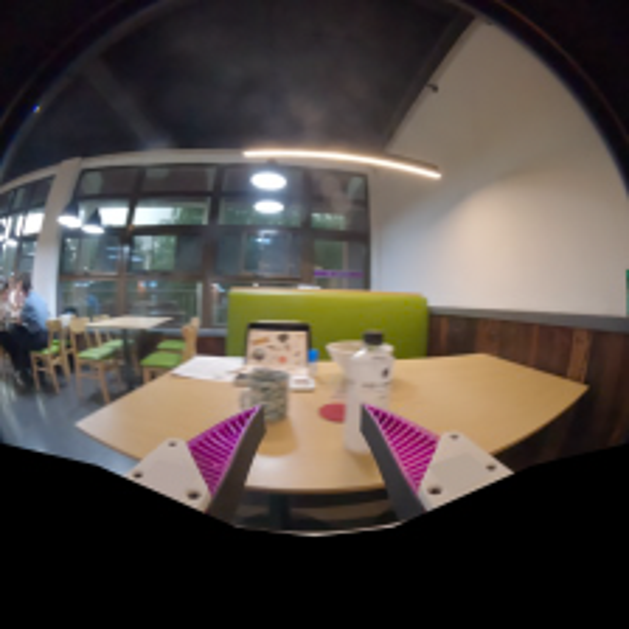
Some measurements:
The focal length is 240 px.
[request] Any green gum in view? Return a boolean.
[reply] False
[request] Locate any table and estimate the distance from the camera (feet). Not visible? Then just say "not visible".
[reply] (464,394), 1.8 feet
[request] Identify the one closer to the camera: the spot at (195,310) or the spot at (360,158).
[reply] I'd say the spot at (360,158).
